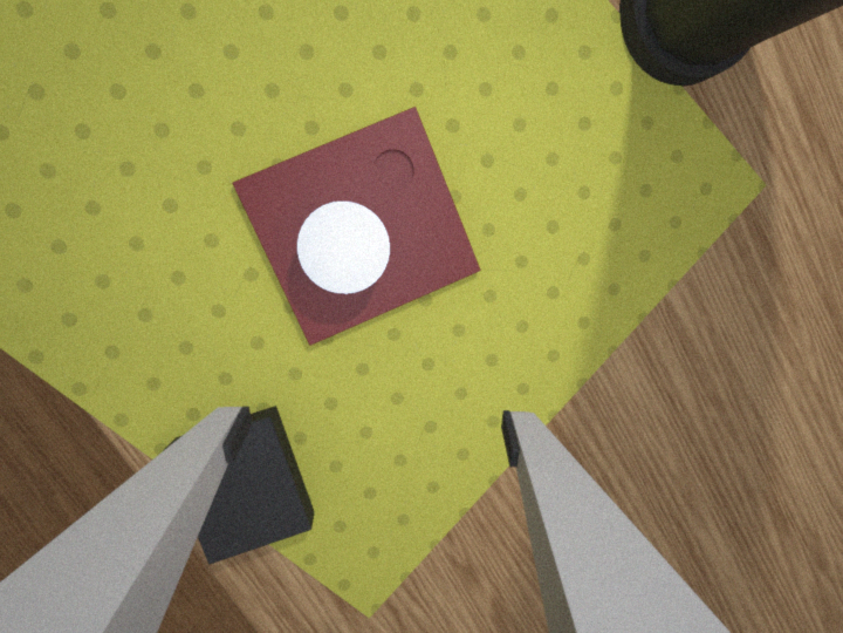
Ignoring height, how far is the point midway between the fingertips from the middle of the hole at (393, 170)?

3.7in

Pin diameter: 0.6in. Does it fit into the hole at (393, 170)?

yes

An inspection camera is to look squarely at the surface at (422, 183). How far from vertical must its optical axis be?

0 deg

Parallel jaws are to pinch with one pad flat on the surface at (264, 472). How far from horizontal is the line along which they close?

90 deg

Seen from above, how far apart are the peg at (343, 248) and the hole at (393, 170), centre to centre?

2.3in

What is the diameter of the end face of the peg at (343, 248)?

2.0in

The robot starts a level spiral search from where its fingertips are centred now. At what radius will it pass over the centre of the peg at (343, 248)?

1.8in

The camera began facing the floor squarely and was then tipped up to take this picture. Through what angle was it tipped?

10 deg

